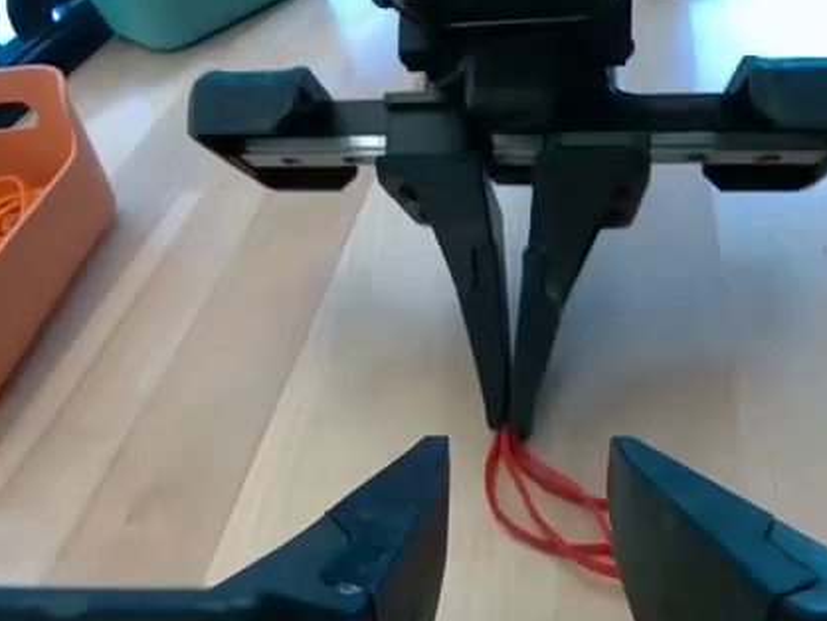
Prompt: By how much should the gripper move forward to bring its tips level with the teal basket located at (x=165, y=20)?
Response: 0.333 m from the fingertips.

Prompt: In this wrist-cam shot, is the teal basket on the left or the right side of the fingers?
Response: Left, as far as I can tell.

Prompt: Find the gripper-frame vertical offset from the pointing axis to the teal basket.
Response: Shift 0.114 m up to line up.

